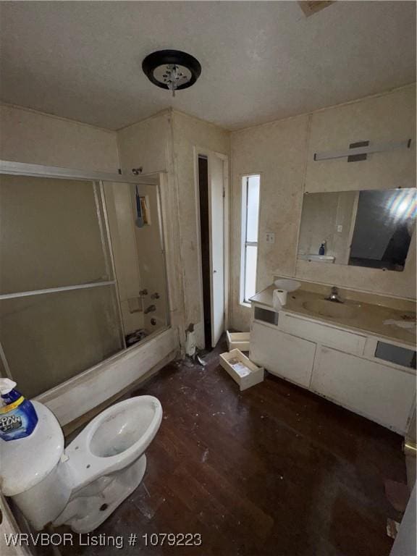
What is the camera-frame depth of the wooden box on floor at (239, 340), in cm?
242.4
